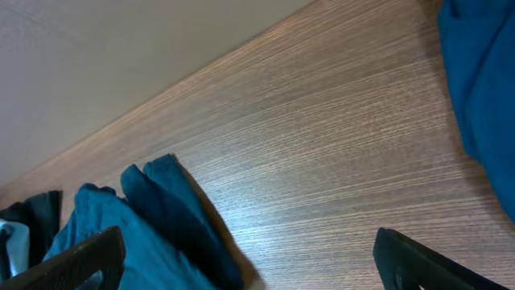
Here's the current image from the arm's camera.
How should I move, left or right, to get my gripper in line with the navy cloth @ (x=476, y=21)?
Right, judging by the image.
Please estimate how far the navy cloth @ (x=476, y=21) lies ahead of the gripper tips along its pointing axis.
Approx. 5.9 in.
